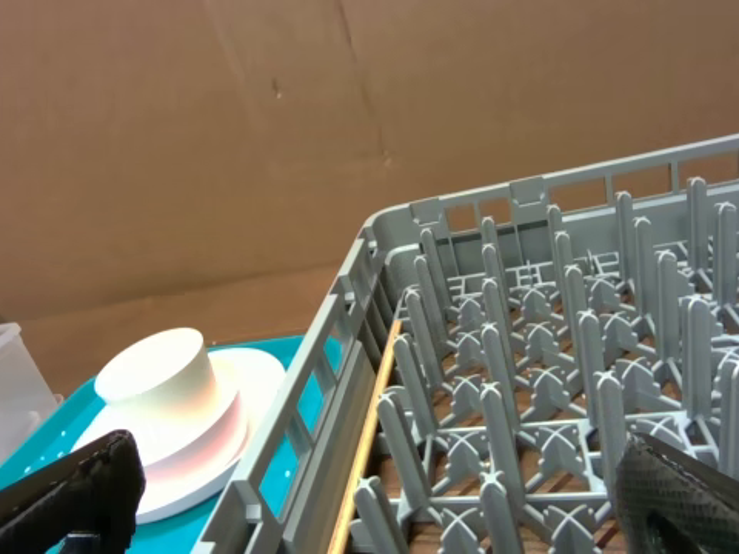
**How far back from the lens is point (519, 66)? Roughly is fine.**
51 centimeters.

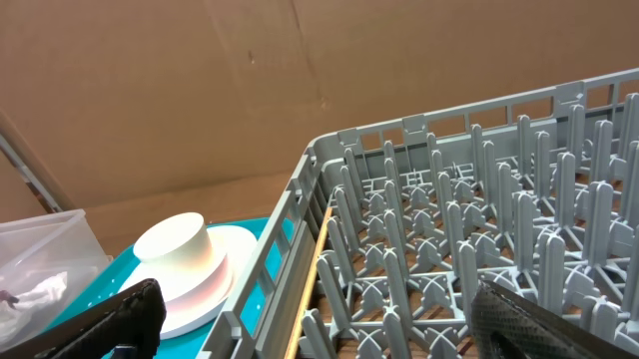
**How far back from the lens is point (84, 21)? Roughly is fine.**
60 centimeters.

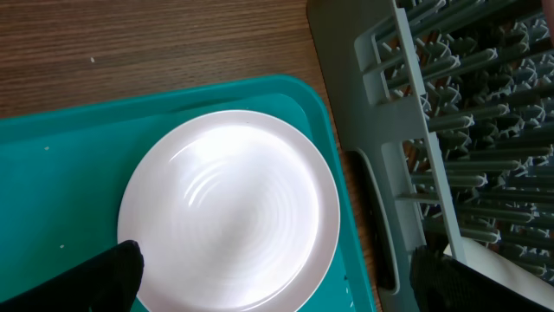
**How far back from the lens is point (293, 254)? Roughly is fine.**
27 centimeters.

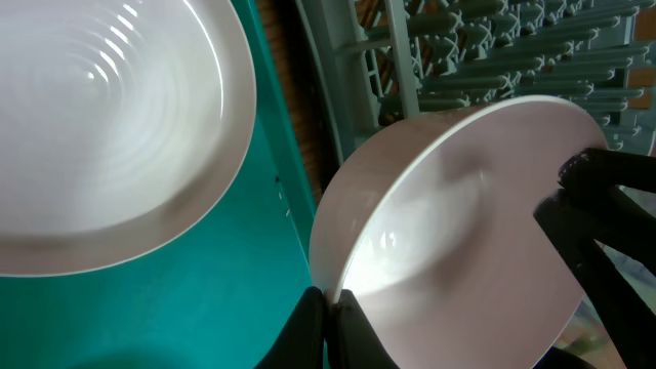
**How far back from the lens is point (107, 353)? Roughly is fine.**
21 centimeters.

